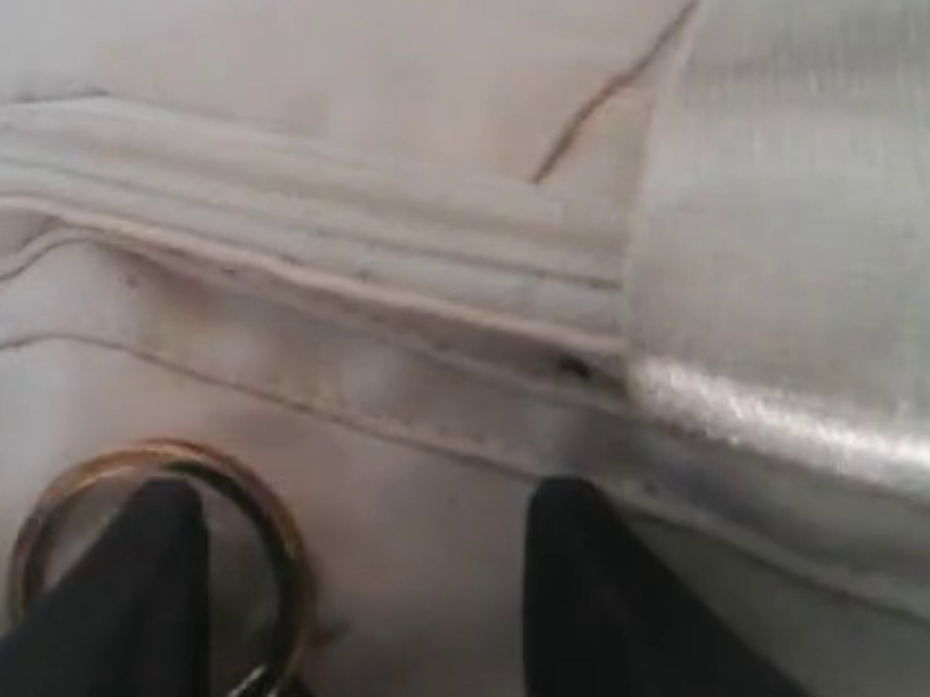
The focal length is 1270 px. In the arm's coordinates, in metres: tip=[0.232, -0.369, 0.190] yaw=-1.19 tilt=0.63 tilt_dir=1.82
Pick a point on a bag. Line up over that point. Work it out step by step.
Bag: pixel (376, 120)
Where the gripper would land: (384, 557)
Gap right in the picture ~ -0.011 m
Gap up in the picture ~ 0.039 m
Picture right, in the arm's axes = (cos(yaw), sin(yaw)) = (cos(-1.19), sin(-1.19)) = (0.372, -0.928)
Picture up, in the arm's axes = (-sin(yaw), cos(yaw)) = (0.928, 0.372)
Move = gap right * picture right + gap up * picture up = -0.011 * (0.372, -0.928) + 0.039 * (0.928, 0.372) = (0.032, 0.025) m
Target = tip + move = (0.232, -0.369) + (0.032, 0.025) = (0.264, -0.344) m
Distance to move = sqrt(0.032**2 + 0.025**2) = 0.041 m
Lined up to begin with (within 0.02 m)? 0.041 >= 0.02, so no
